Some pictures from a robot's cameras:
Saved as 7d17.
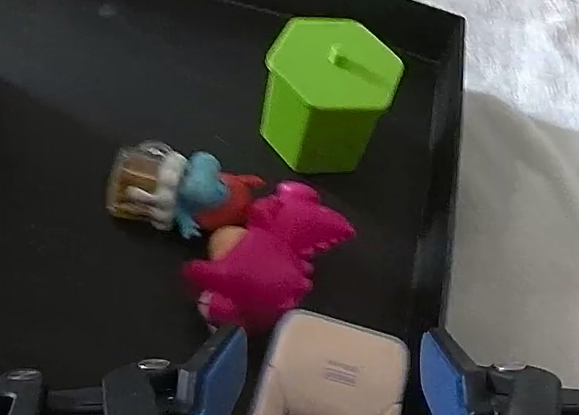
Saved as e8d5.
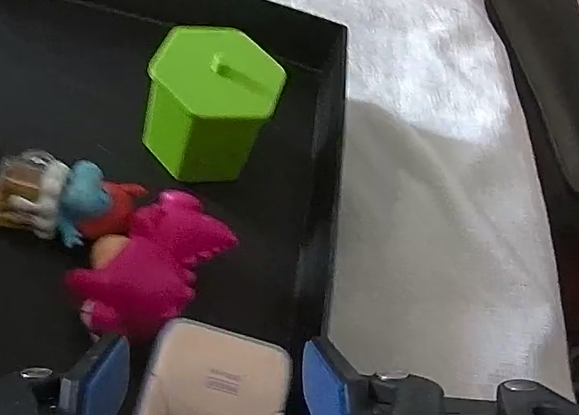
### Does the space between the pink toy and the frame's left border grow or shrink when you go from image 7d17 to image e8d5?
shrink

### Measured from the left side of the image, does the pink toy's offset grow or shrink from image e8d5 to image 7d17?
grow

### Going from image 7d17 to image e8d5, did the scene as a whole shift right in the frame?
no

